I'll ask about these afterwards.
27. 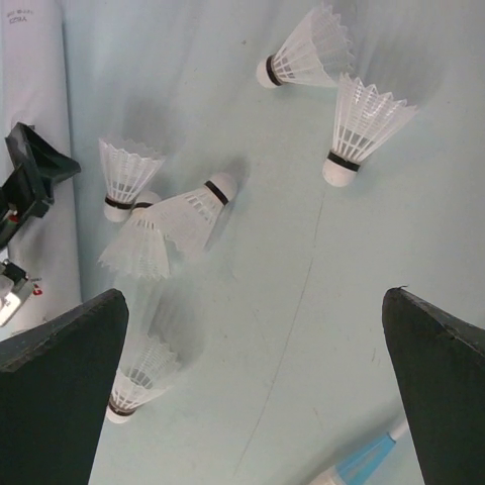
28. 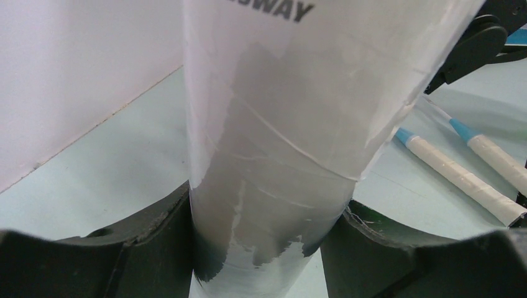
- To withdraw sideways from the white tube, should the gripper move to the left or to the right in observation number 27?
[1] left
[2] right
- 2
